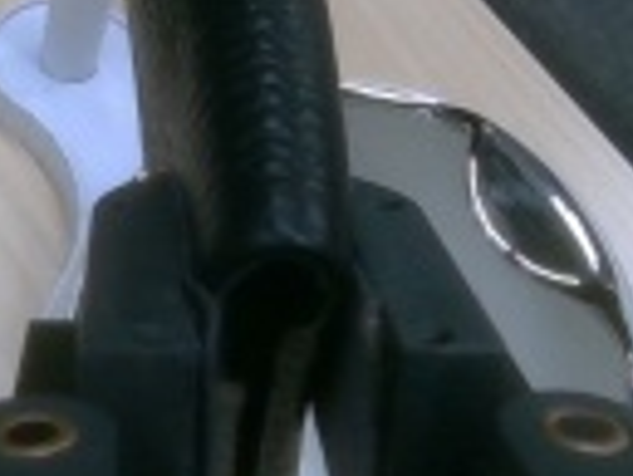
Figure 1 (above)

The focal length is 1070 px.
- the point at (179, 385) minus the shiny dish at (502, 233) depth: -157 mm
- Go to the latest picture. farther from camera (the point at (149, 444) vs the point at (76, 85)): the point at (76, 85)
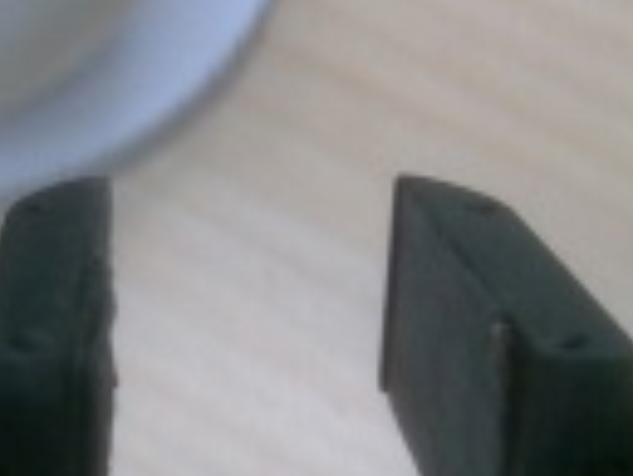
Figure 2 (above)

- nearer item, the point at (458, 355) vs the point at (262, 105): the point at (458, 355)
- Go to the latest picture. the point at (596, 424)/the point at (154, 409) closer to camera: the point at (596, 424)
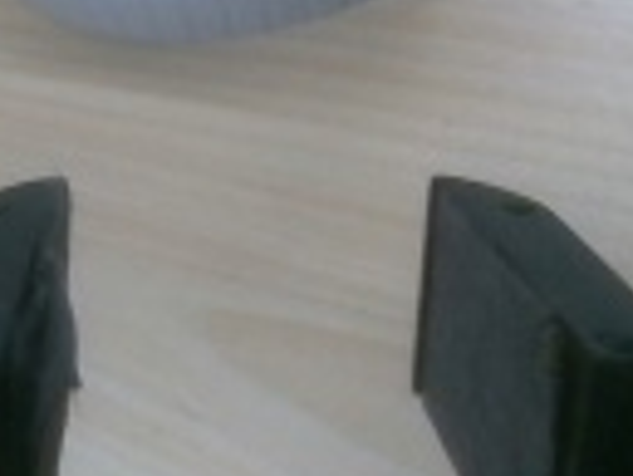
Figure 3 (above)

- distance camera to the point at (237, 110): 256 mm
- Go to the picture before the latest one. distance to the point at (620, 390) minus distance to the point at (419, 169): -174 mm
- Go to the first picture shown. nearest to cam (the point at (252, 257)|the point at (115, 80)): the point at (252, 257)
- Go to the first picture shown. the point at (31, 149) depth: 338 mm
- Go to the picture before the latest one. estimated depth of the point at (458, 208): 97 mm
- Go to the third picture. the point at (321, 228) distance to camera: 230 mm
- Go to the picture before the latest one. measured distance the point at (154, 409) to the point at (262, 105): 75 mm
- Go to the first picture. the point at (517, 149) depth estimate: 245 mm
